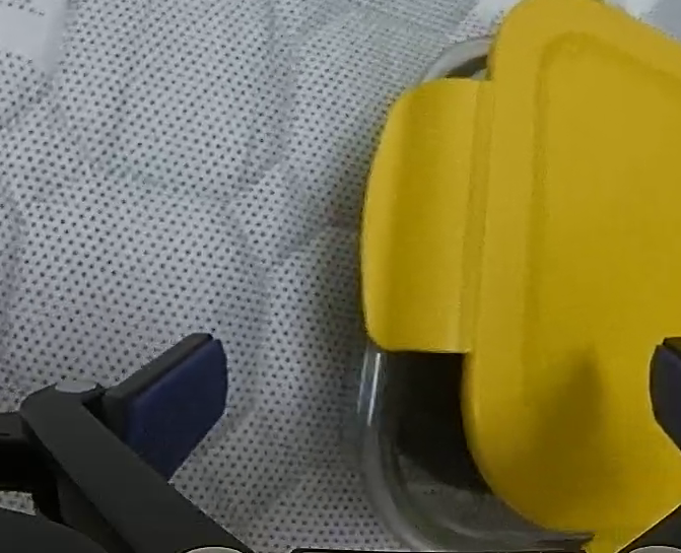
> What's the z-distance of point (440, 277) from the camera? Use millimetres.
approximately 164 mm
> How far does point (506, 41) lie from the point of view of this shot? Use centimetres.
approximately 17.0 cm
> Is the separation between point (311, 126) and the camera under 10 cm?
no
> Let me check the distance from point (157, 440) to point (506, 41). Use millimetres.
approximately 118 mm
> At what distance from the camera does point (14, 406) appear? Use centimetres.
approximately 18.5 cm
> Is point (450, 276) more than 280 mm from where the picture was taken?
no
